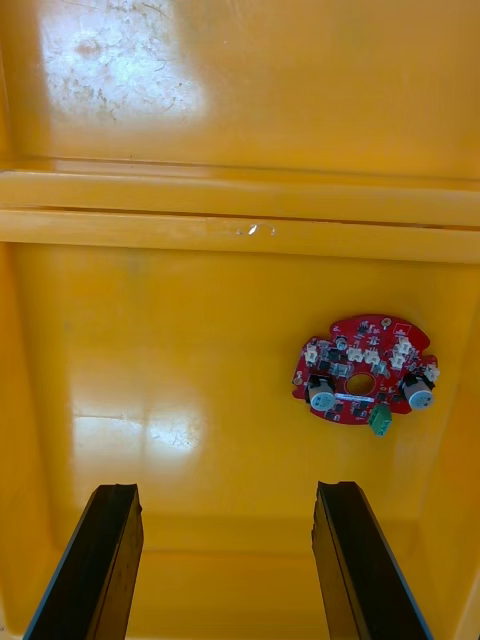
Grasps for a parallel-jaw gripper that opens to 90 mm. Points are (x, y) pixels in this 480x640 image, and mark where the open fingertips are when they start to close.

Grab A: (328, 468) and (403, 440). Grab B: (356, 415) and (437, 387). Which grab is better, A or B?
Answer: B

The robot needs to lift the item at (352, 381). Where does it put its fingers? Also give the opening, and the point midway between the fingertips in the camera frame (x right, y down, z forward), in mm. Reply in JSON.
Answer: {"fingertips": [[308, 407], [380, 297]], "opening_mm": 90, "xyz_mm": [75, 30, 260]}

